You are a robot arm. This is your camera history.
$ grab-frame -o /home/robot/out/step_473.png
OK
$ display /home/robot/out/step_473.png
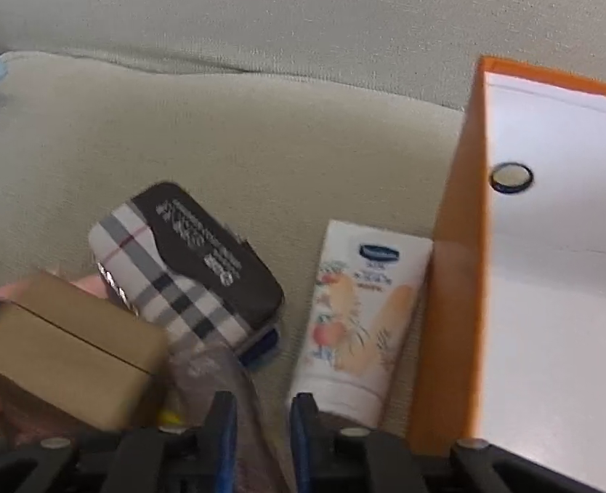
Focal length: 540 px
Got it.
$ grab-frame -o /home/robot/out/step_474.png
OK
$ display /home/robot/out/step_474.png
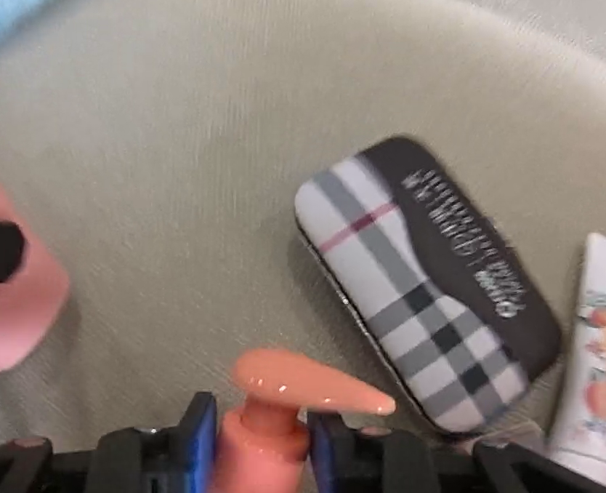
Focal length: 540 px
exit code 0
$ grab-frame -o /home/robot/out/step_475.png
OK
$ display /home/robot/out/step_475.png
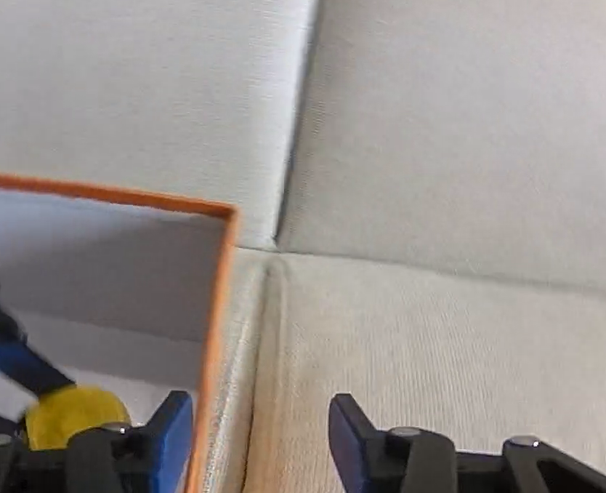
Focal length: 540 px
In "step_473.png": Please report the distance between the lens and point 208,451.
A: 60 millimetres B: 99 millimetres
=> B
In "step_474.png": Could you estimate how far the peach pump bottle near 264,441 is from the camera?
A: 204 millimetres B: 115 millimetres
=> B
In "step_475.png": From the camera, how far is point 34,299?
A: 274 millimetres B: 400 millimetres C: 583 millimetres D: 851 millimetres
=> A
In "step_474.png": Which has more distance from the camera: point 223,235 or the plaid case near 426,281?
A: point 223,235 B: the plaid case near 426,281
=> A
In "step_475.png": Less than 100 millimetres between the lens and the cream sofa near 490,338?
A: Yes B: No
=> B
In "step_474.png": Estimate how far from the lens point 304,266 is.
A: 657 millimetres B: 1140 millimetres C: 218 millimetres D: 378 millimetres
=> C
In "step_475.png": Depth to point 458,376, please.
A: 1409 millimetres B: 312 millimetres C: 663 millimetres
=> B
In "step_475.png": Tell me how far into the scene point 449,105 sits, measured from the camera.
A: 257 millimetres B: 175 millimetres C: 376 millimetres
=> C
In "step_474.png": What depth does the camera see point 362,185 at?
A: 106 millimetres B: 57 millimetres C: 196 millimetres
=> C
